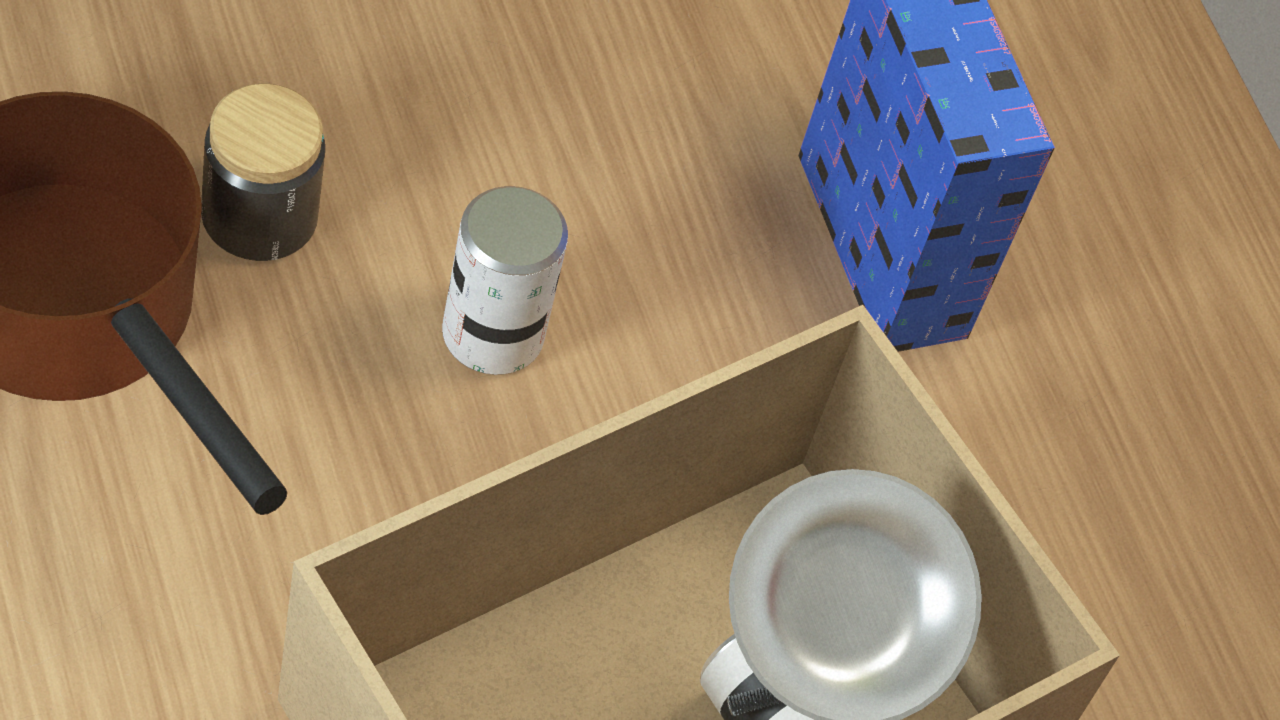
Depth to the jar at x=262, y=172, please. Answer in feet. Around 6.0 ft.
Let me know the depth of the can at x=504, y=279. Answer in feet. Around 5.9 ft.
Tell me the distance from the viewpoint to the bowl at x=855, y=597. Answer in feet. Around 5.5 ft.
What's the distance to the box at x=923, y=161 from the camera position (feet)? Around 5.9 ft.
Need depth of the surface at x=1108, y=591 from the camera. Answer in feet. Around 6.1 ft.
If I'm looking through this camera, how far away is the surface at x=900, y=534 (feet)? Around 5.5 ft.
